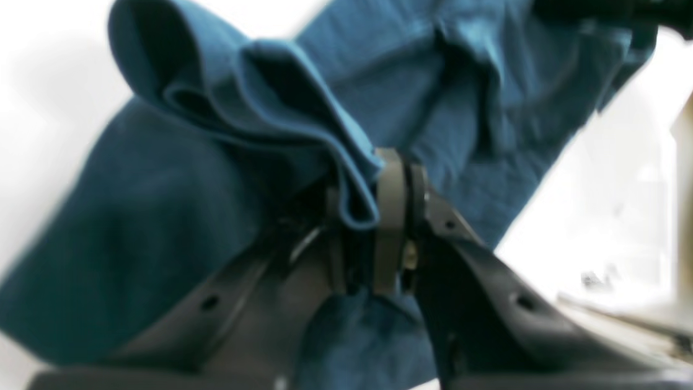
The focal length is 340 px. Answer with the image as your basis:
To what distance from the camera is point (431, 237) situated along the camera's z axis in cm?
8.3

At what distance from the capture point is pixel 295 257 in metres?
0.077

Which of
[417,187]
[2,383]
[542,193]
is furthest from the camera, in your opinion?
[542,193]

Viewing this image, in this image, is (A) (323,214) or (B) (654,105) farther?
(B) (654,105)

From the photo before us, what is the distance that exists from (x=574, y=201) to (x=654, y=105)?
0.375ft

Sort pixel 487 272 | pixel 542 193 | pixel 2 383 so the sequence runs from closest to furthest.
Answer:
pixel 487 272 < pixel 2 383 < pixel 542 193

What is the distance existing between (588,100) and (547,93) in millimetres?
28

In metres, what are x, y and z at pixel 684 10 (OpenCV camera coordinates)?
(0.182, -0.099, 0.164)

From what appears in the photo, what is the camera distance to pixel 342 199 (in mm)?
91

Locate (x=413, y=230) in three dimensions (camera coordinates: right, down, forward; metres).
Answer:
(0.018, 0.010, 0.090)

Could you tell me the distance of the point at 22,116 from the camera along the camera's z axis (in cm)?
14.5

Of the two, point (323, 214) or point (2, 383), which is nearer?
point (323, 214)

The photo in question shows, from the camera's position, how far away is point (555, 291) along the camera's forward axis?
0.751 ft

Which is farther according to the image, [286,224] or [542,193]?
[542,193]

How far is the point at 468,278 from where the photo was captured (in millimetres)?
68

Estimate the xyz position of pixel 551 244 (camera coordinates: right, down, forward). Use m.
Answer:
(0.146, 0.035, 0.228)

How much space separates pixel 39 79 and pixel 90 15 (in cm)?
3.4

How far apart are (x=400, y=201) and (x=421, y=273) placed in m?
0.021

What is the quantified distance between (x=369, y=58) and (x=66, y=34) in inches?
5.08

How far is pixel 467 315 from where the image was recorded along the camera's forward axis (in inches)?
2.70

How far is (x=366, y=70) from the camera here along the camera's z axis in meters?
0.157

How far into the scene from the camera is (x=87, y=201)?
13.4 cm

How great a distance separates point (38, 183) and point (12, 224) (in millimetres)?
19
